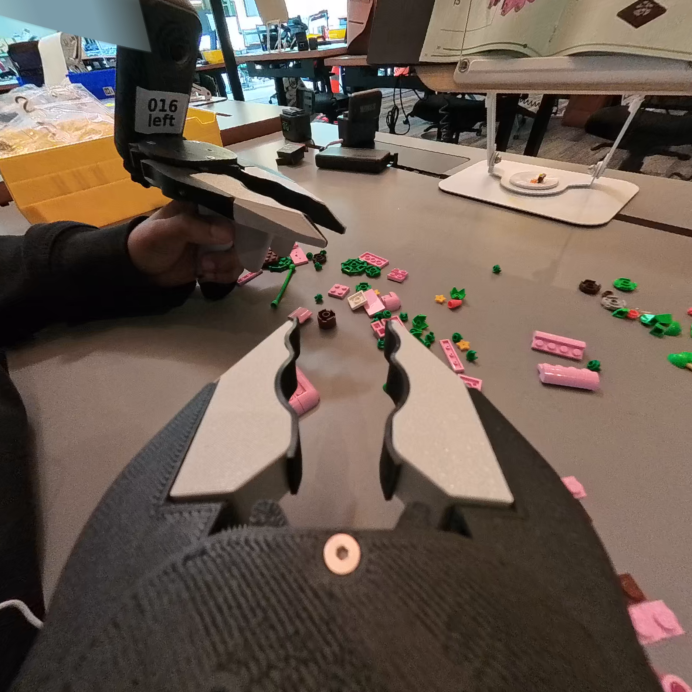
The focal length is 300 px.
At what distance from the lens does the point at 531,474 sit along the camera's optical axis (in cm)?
6.7

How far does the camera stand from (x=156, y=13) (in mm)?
175

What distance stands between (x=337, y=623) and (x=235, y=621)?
0.048 feet

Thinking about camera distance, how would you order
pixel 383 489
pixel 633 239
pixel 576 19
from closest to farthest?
pixel 383 489
pixel 576 19
pixel 633 239

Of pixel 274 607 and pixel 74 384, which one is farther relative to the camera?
pixel 74 384

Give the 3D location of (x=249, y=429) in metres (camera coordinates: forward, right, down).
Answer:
(0.077, -0.025, 0.022)

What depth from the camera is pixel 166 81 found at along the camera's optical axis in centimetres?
20.6

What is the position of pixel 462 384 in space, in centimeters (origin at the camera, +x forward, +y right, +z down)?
(9.3, 3.6, 1.2)

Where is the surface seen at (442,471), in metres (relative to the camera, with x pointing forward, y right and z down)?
(0.067, 0.022, 0.029)

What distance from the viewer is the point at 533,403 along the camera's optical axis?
19.9 cm

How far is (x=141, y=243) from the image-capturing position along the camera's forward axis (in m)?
0.243

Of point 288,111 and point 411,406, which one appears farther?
point 288,111

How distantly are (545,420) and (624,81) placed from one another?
32.0 centimetres

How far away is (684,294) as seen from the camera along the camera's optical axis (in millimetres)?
261

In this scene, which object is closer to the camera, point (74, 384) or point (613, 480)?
point (613, 480)

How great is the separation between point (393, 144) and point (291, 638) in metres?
0.771

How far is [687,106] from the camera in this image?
146.0cm

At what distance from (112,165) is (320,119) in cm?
341.7

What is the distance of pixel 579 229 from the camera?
1.144 feet

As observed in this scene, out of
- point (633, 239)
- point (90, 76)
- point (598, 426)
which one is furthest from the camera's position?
point (90, 76)

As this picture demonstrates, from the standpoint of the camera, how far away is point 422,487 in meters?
0.067

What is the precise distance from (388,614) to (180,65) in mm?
306

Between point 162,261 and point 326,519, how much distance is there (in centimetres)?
23.9
